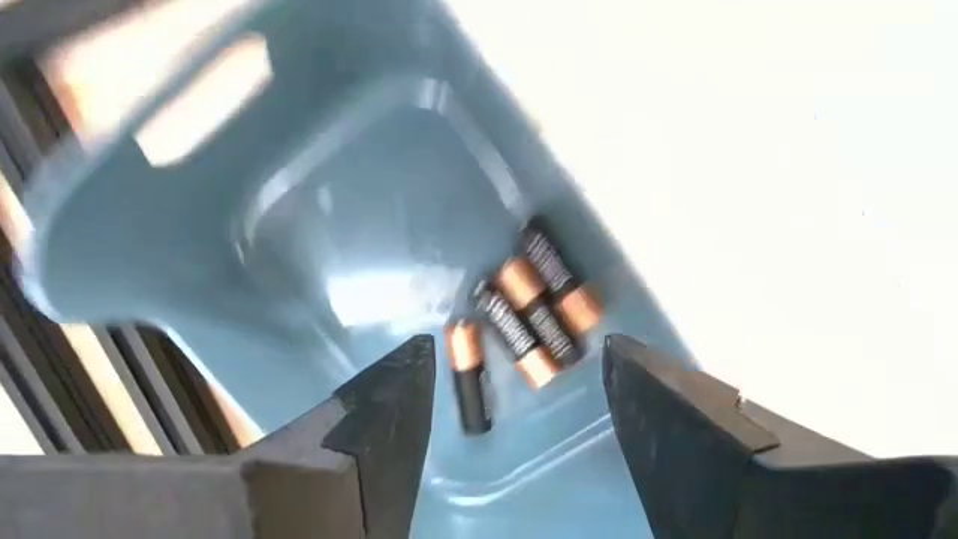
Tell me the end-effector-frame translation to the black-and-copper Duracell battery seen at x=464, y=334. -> 0.018 m to the left, then 0.039 m down, then 0.089 m forward
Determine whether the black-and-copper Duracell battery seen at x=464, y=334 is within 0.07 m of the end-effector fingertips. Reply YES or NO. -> NO
